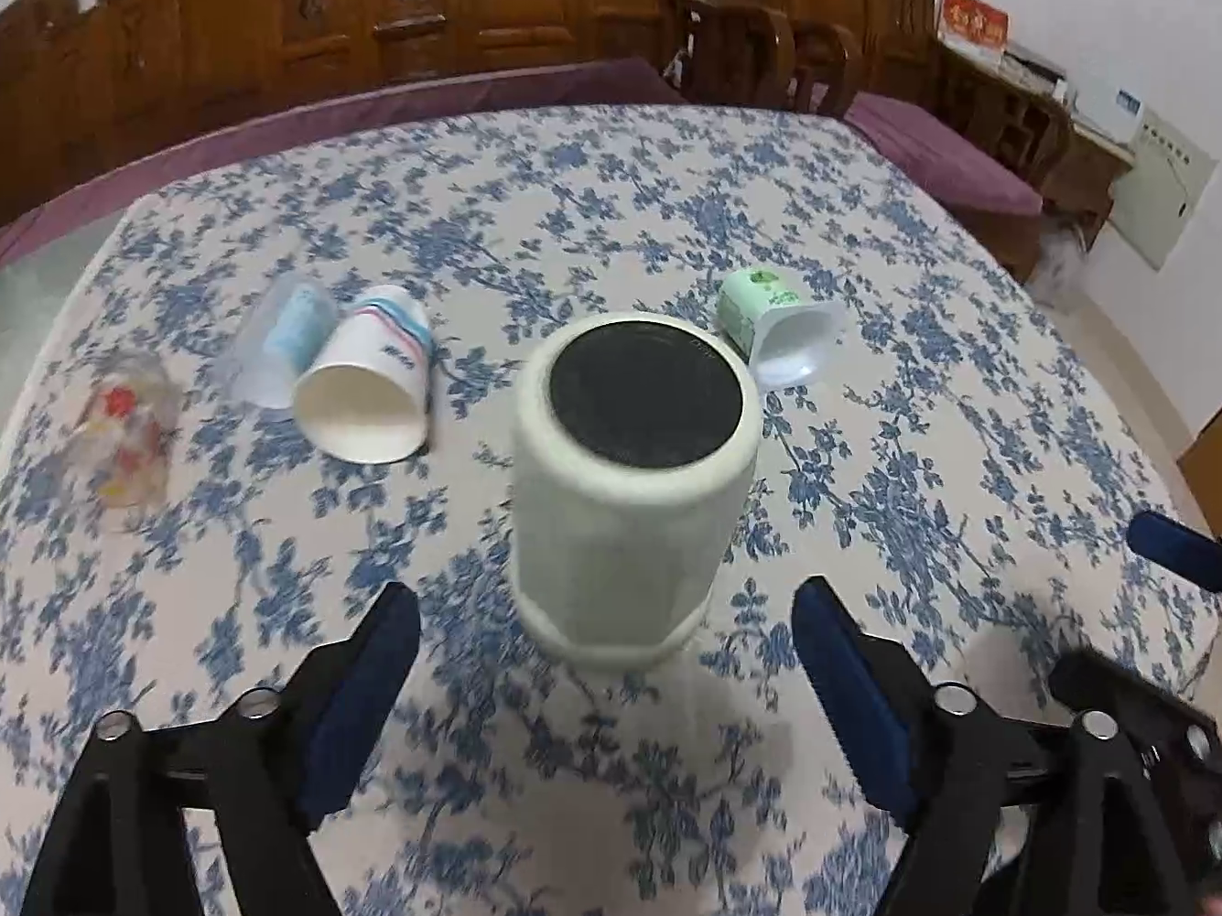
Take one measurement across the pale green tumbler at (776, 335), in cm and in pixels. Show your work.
Real span ≈ 7.8 cm
Edge pixels: (718, 299), (822, 364)
Apparent span = √((822 - 718)² + (364 - 299)²) = 123 px
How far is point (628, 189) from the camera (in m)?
0.485
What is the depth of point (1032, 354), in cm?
39.4
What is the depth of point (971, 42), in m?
1.105
